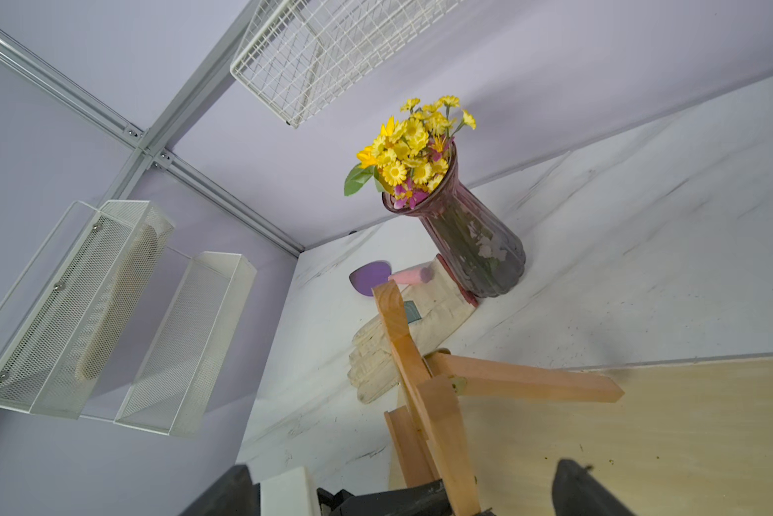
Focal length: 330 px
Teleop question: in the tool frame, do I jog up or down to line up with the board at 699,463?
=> Down
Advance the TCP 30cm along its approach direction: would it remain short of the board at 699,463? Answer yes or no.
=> No
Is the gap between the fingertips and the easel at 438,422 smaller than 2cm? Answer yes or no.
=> No
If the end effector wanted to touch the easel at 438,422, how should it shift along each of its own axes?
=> Right by 1.6cm / down by 2.5cm / forward by 4.4cm
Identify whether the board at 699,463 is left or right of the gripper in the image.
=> Right
